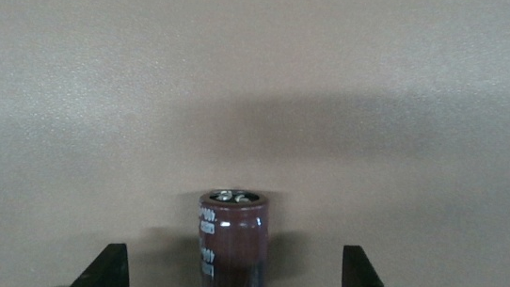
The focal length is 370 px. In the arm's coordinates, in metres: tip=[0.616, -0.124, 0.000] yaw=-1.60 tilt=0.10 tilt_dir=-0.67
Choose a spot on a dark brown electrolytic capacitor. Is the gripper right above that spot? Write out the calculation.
Dark brown electrolytic capacitor: pixel (232, 273)
Spot straight below the gripper: (235, 265)
Error right in the image ~ 0.000 m
Error up in the image ~ 0.005 m (measured in the arm's xy plane; from this camera angle, the point appears below the landing spot)
Image right, in the arm's axes = (cos(yaw), sin(yaw)) = (cos(-1.60), sin(-1.60)) = (-0.029, -1.000)
Image up, in the arm's axes = (-sin(yaw), cos(yaw)) = (1.000, -0.029)
Move = error right * image right + error up * image up = 0.000 * (-0.029, -1.000) + 0.005 * (1.000, -0.029) = (0.005, 0.000) m
Target = tip + move = (0.616, -0.124) + (0.005, 0.000) = (0.621, -0.124) m
Distance to move = sqrt(0.005**2 + 0.000**2) = 0.005 m
Lined up (within 0.02 m)? 0.005 < 0.02, so yes
